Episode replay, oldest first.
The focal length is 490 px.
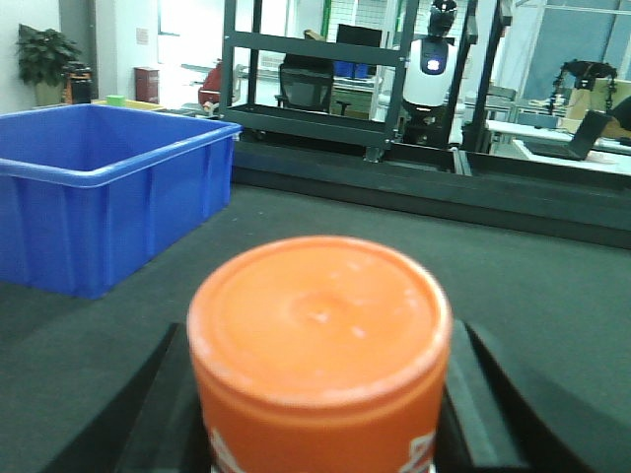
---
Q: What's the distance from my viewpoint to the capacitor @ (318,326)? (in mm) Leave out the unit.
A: 82
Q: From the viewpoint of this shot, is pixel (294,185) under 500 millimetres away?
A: no
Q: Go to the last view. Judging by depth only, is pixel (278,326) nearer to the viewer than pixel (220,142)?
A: yes
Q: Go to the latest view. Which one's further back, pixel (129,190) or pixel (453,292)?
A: pixel (453,292)
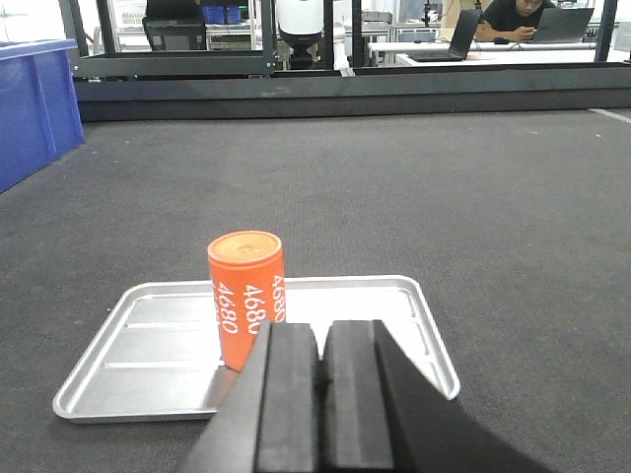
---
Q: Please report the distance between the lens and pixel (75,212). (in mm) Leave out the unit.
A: 569
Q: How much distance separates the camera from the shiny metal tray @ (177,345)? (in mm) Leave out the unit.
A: 341
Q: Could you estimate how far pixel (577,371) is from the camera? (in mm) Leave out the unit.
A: 310
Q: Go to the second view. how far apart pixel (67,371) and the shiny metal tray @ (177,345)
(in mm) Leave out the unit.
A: 71
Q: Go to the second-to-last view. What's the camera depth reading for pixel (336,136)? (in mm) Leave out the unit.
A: 1603
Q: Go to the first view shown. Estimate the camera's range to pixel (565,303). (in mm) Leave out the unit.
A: 748
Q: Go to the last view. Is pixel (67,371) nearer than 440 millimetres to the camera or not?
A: yes
